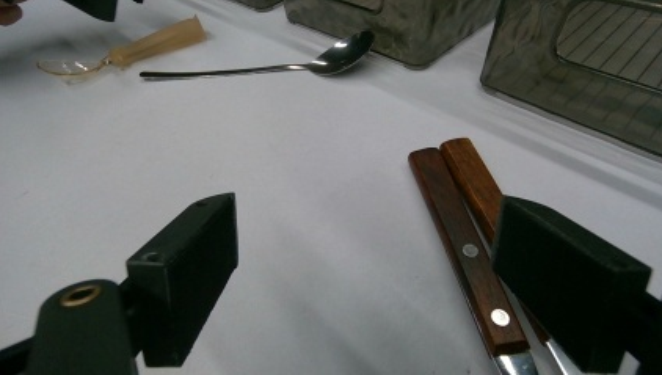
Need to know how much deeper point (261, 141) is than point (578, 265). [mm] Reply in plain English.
by 136mm
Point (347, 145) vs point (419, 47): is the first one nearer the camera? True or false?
True.
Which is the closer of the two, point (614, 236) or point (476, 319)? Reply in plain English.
Looks like point (476, 319).
